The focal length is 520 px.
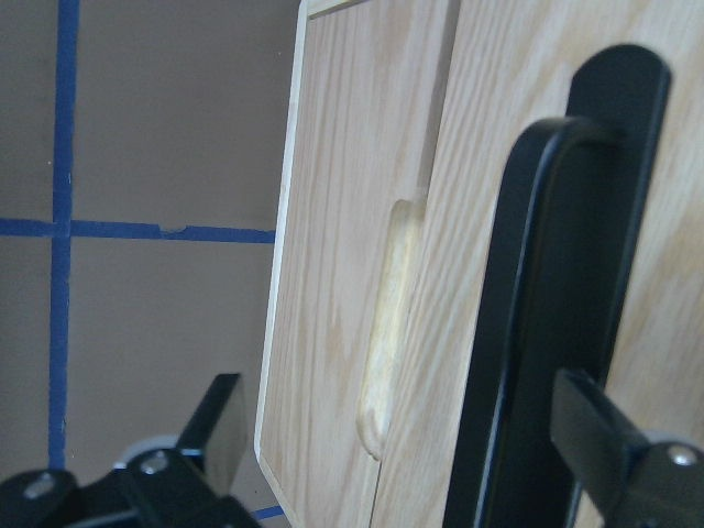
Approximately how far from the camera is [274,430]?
0.363 metres

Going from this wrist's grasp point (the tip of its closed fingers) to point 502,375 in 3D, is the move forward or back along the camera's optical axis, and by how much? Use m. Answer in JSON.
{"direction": "back", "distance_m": 0.025}

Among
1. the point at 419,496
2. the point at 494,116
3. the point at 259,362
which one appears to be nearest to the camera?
the point at 494,116

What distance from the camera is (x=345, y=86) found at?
0.275m

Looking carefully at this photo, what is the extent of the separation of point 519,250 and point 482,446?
0.055 m

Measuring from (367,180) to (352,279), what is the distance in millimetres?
51

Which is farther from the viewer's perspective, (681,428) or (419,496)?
(419,496)

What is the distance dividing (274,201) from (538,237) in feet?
0.851

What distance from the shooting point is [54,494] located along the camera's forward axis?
3.59 inches

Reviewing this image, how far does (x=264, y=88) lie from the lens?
1.103 ft

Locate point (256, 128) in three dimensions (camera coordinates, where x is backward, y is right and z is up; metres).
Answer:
(-0.341, -0.069, 0.089)

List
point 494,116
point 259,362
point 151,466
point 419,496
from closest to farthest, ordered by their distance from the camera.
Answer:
point 151,466
point 494,116
point 419,496
point 259,362

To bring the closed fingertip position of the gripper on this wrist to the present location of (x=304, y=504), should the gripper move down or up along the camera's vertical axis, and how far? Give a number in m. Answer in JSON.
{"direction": "down", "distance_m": 0.109}

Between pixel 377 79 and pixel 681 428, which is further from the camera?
pixel 377 79

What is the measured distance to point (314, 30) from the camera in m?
0.312

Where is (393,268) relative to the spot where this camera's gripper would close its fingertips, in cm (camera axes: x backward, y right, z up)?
(-7.7, 0.3, 3.6)

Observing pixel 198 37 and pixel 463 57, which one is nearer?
pixel 463 57

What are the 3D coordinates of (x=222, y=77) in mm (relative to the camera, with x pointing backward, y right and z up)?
(-321, -86, 116)

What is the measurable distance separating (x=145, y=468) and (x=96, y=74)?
26.4cm

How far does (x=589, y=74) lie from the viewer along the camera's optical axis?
14.8 centimetres

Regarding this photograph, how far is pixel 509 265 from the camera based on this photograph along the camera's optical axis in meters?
0.132

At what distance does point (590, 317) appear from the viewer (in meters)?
0.142

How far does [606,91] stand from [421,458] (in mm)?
155

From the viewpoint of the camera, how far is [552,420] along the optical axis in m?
0.145

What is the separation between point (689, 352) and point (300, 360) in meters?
0.232

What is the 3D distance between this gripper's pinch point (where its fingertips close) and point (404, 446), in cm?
7.9

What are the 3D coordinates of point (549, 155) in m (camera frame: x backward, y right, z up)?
(-0.125, 0.046, 0.026)
